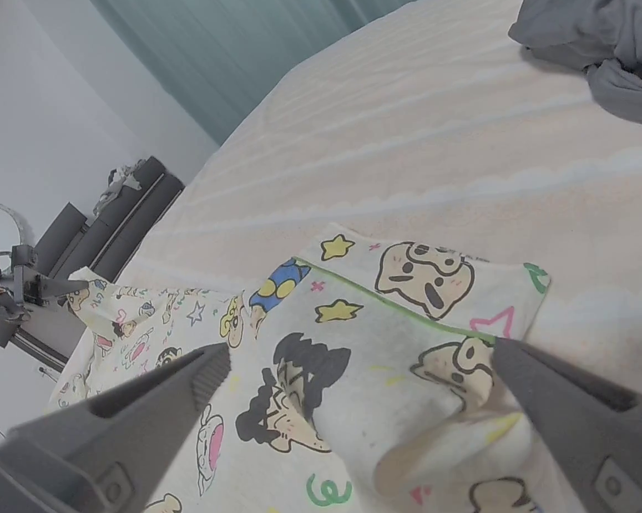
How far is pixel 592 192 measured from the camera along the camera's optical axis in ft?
0.332

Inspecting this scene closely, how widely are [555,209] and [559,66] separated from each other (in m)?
0.157

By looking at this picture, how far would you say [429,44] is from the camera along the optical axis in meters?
0.337

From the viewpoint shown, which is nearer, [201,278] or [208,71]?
[201,278]

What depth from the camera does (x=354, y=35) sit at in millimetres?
794

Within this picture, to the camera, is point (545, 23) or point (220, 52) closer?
point (545, 23)

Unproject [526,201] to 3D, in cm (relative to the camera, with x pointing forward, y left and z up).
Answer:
(12.6, -10.8, 2.6)

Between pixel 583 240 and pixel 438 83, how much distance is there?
0.235 metres

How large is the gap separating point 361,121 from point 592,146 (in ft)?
0.800

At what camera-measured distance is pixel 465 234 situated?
14.2cm

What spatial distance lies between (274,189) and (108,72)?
2251mm

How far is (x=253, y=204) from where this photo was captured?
0.349 m

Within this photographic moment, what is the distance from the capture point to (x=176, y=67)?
5.521 feet

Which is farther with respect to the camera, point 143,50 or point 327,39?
point 143,50

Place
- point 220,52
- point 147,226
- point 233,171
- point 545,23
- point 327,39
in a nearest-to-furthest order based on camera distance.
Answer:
1. point 545,23
2. point 233,171
3. point 327,39
4. point 220,52
5. point 147,226

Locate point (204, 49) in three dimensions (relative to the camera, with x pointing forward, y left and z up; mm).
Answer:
(1503, 804, 1298)

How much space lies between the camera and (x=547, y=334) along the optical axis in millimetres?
92

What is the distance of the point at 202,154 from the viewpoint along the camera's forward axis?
2.201 m

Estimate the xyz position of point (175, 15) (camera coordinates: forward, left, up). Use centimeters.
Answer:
(131.2, 98.2, 145.1)

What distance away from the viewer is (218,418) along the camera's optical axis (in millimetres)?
176

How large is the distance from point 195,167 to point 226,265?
2201 millimetres

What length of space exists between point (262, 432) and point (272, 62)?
1.801m

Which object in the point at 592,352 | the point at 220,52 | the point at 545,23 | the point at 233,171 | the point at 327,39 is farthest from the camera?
the point at 220,52
